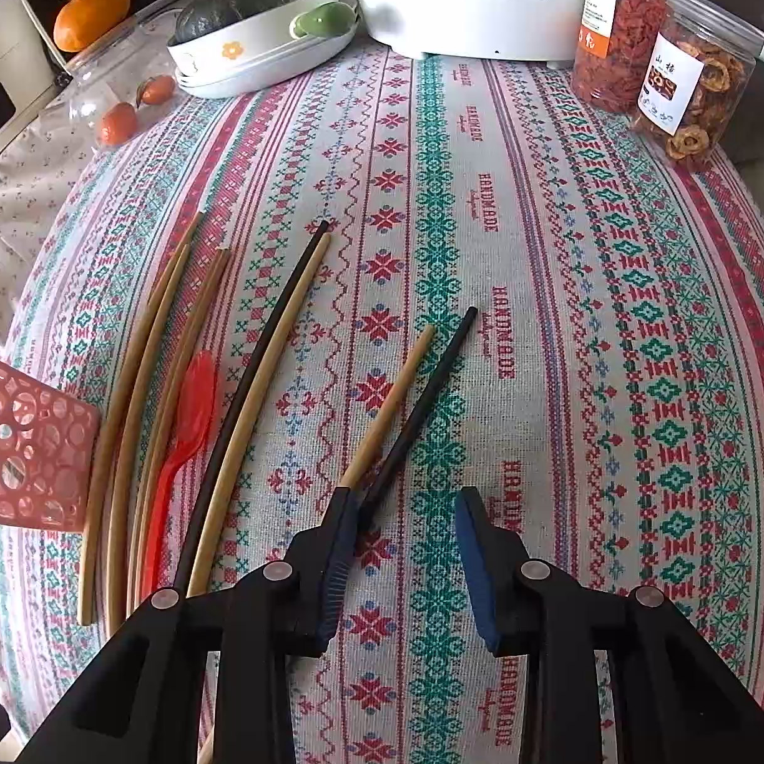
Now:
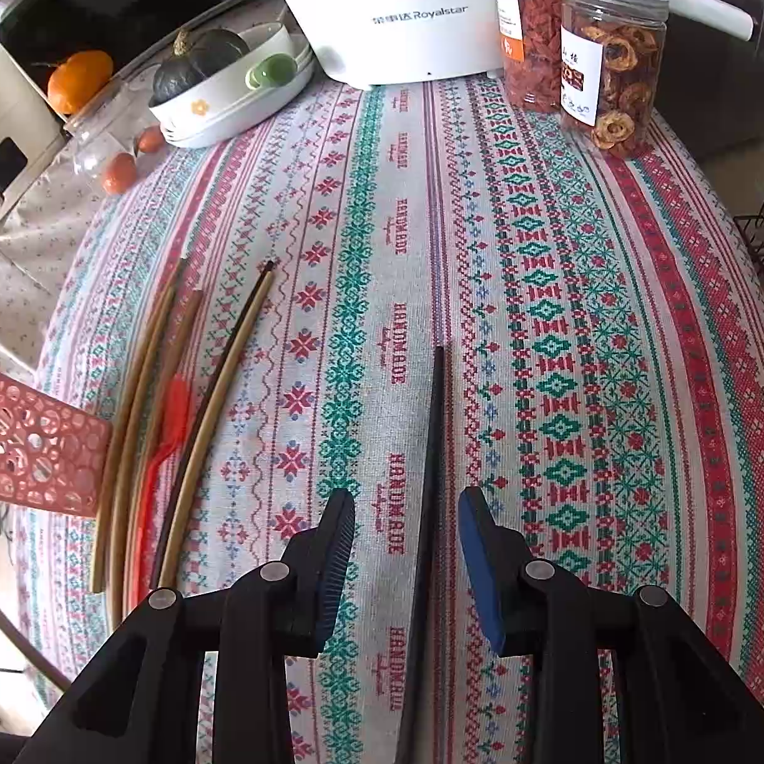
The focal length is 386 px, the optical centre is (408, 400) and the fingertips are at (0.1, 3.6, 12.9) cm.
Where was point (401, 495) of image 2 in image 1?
[518, 509]
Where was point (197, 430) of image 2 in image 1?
[232, 424]
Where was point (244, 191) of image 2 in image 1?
[281, 144]
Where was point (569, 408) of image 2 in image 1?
[676, 414]
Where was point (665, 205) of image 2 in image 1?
[729, 222]
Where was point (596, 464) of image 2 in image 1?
[700, 470]
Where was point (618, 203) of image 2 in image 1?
[693, 214]
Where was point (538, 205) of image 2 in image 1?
[624, 203]
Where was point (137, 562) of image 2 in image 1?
[144, 594]
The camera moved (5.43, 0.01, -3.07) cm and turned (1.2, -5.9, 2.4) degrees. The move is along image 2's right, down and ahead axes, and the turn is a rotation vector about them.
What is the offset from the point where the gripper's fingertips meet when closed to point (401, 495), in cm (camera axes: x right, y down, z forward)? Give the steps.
Same point in image 1: (518, 509)
Lens distortion: small
Corrected for the turn = (518, 509) rotated by (-1.2, 5.9, -2.4) degrees = (568, 516)
Shift in x = 568 - 401 = 167 px
Pixels from centre = 568 - 408 = 160 px
Depth = (focal length · move right - pixels from centre · move ahead) / shift = (386 · 5.43 - 160 · (-3.07)) / 167 = (2095.98 - (-491.2)) / 167 = 2587.18 / 167 = 15.5 cm
Right of the camera = (x - centre x) · depth / focal length = (401 - 408) · 15.5 / 386 = -0.3 cm
Down from the camera = (y - centre y) · depth / focal length = (495 - 400) · 15.5 / 386 = 3.8 cm
From the fingertips = (right, down, depth) - fingertips = (-0.3, 3.8, 15.5) - (0.1, 3.6, 12.9) = (-0.4, 0.2, 2.6) cm
Is that point where the fingertips would close? no
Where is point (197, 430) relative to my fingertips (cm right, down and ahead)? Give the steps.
Same point in image 1: (232, 424)
Lens distortion: too large to triangulate
Depth by eye ≈ 17.7 cm
Right of the camera ≈ -10.9 cm
Down from the camera ≈ 1.5 cm
From the fingertips = (right, down, depth) - fingertips = (-10.9, 1.5, 17.7) - (0.1, 3.6, 12.9) = (-11.0, -2.1, 4.8) cm
Is that point where the fingertips would close? no
